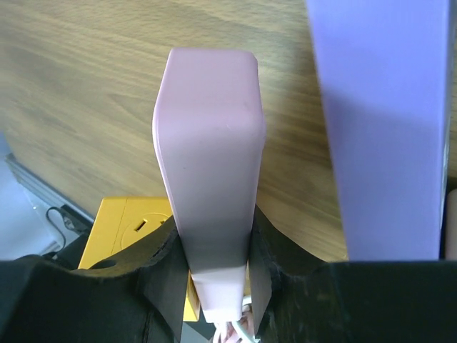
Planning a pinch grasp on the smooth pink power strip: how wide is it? 28mm.
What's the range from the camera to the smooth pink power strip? 70mm.
